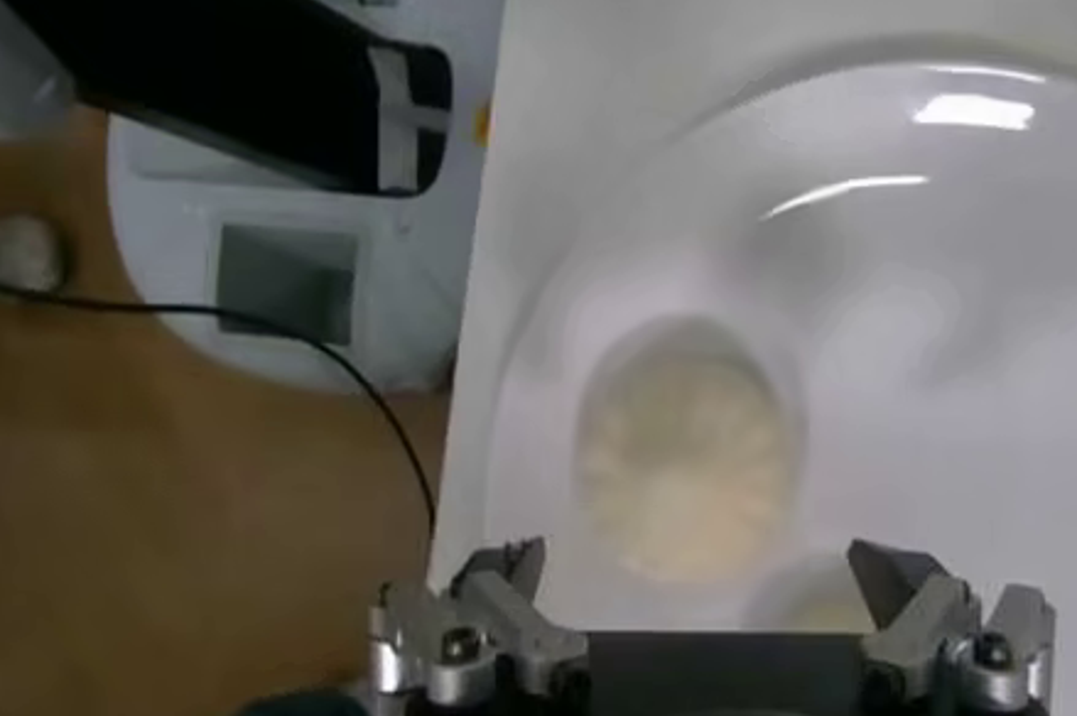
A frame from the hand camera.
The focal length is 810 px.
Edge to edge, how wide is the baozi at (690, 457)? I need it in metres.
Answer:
0.085 m.
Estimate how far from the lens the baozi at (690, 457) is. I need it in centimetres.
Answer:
31.1 cm.
